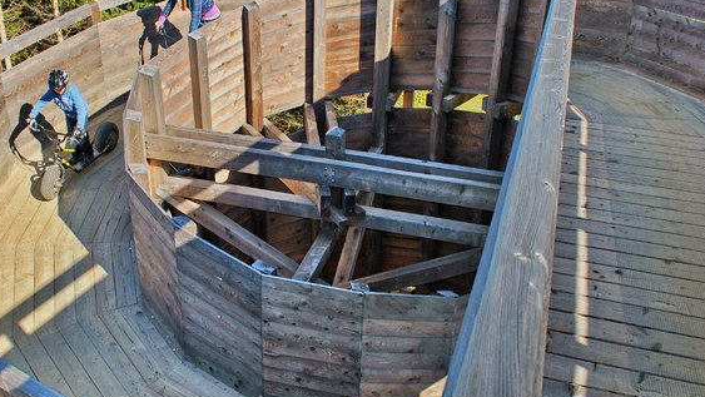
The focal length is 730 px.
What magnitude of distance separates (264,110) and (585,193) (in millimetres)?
5577

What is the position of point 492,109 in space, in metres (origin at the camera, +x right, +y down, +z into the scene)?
(1.92, -1.22, 10.06)

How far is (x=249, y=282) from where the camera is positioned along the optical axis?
5506 millimetres

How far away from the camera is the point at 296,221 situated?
10953mm

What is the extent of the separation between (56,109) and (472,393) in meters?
8.47

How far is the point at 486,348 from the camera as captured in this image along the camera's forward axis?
1.74 metres

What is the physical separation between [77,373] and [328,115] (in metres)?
4.95

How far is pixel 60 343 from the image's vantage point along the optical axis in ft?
20.7

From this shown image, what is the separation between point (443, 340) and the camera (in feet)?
18.0

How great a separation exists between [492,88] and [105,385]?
6.36 meters

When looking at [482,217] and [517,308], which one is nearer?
[517,308]

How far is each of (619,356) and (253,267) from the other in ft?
9.93

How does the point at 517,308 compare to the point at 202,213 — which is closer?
the point at 517,308

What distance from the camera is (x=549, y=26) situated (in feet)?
15.2

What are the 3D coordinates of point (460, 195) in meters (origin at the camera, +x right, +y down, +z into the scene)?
(0.86, -0.02, 5.90)

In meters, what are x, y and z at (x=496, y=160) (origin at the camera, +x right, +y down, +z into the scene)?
(2.10, -0.55, 10.77)

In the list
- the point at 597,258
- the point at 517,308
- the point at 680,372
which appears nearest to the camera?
the point at 517,308

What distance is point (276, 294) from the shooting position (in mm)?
5463

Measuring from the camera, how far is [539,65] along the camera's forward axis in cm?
404

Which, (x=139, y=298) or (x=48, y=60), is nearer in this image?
(x=139, y=298)

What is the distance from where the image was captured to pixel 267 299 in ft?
18.1

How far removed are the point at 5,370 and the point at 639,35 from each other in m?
7.61

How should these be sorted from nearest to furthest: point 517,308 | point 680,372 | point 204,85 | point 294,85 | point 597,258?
point 517,308 → point 680,372 → point 597,258 → point 204,85 → point 294,85
